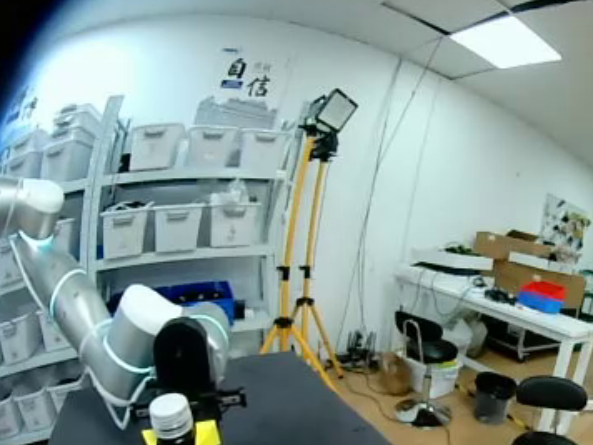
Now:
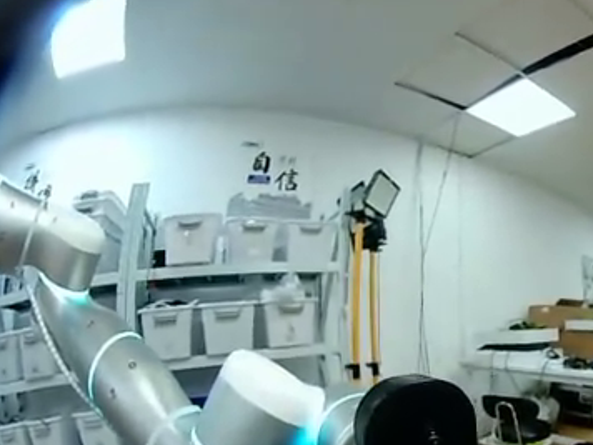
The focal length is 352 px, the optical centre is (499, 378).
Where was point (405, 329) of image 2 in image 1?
[346, 236]
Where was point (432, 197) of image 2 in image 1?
[396, 115]
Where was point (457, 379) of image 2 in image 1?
[389, 290]
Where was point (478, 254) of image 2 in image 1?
[435, 173]
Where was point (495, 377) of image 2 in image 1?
[422, 294]
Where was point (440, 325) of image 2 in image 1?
[382, 237]
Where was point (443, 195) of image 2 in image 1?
[409, 115]
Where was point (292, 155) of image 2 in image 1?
[268, 63]
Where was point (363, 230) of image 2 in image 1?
[314, 143]
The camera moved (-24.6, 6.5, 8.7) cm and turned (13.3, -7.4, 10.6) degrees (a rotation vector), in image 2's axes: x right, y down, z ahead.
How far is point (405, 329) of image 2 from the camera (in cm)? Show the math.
Same point in image 1: (346, 236)
Lens distortion: too large to triangulate
Depth by eye ~ 235.5 cm
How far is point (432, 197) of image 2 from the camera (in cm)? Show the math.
Same point in image 1: (396, 115)
Lens distortion: too large to triangulate
Depth by eye ~ 237.4 cm
